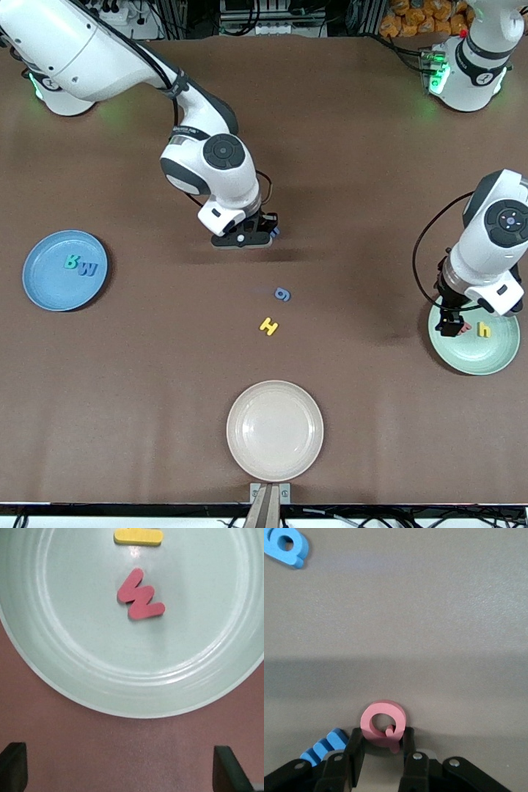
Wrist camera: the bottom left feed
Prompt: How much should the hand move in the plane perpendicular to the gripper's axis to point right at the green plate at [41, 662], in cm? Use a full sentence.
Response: The in-plane displacement between the gripper axis and the green plate at [41, 662] amounts to 5.5 cm to the left and 4.4 cm up.

